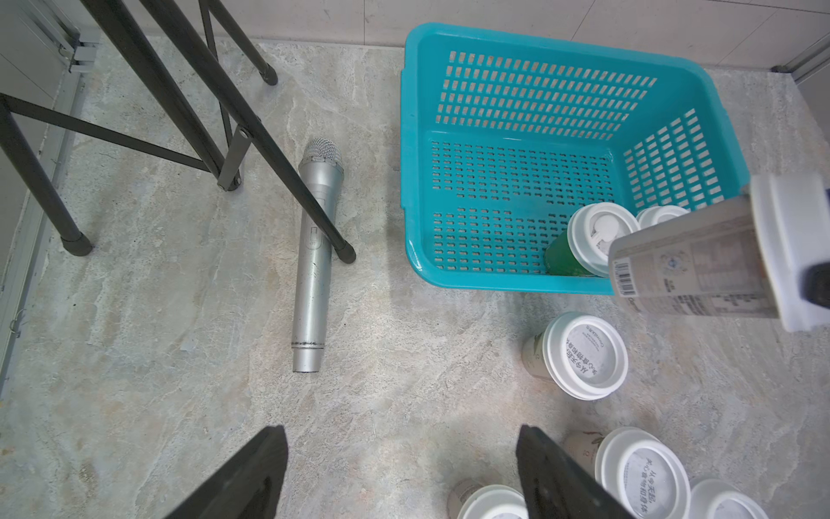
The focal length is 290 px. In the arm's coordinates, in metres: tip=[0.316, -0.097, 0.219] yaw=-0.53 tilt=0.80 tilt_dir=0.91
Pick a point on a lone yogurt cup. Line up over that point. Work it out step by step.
Lone yogurt cup: at (584, 354)
Spot straight below the gripper: (376, 394)
Gap right in the picture ~ 0.180 m
Gap up in the picture ~ 0.033 m
Picture right, in the arm's axes = (cos(yaw), sin(yaw)) = (cos(-0.53), sin(-0.53)) = (0.863, -0.506)
Picture up, in the arm's axes = (-sin(yaw), cos(yaw)) = (0.506, 0.863)
Move = gap right * picture right + gap up * picture up = 0.180 * (0.863, -0.506) + 0.033 * (0.506, 0.863) = (0.172, -0.063) m
Goal = tip + move = (0.316, -0.097) + (0.172, -0.063) = (0.488, -0.160) m
Distance to move = sqrt(0.172**2 + (-0.063)**2) = 0.183 m
Already lined up (within 0.02 m)? 0.183 >= 0.02, so no
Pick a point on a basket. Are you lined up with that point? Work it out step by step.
Basket: at (413, 180)
Spot straight below the gripper: (376, 394)
Gap right in the picture ~ 0.022 m
Gap up in the picture ~ 0.162 m
Picture right, in the arm's axes = (cos(yaw), sin(yaw)) = (cos(-0.53), sin(-0.53)) = (0.863, -0.506)
Picture up, in the arm's axes = (-sin(yaw), cos(yaw)) = (0.506, 0.863)
Move = gap right * picture right + gap up * picture up = 0.022 * (0.863, -0.506) + 0.162 * (0.506, 0.863) = (0.101, 0.129) m
Goal = tip + move = (0.316, -0.097) + (0.101, 0.129) = (0.417, 0.032) m
Distance to move = sqrt(0.101**2 + 0.129**2) = 0.164 m
Lined up (within 0.02 m)? 0.164 >= 0.02, so no
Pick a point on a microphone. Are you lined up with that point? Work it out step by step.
Microphone: at (314, 251)
Spot straight below the gripper: (376, 394)
Gap right in the picture ~ -0.068 m
Gap up in the picture ~ 0.127 m
Picture right, in the arm's axes = (cos(yaw), sin(yaw)) = (cos(-0.53), sin(-0.53)) = (0.863, -0.506)
Picture up, in the arm's axes = (-sin(yaw), cos(yaw)) = (0.506, 0.863)
Move = gap right * picture right + gap up * picture up = -0.068 * (0.863, -0.506) + 0.127 * (0.506, 0.863) = (0.006, 0.144) m
Goal = tip + move = (0.316, -0.097) + (0.006, 0.144) = (0.322, 0.047) m
Distance to move = sqrt(0.006**2 + 0.144**2) = 0.144 m
Lined up (within 0.02 m)? 0.144 >= 0.02, so no
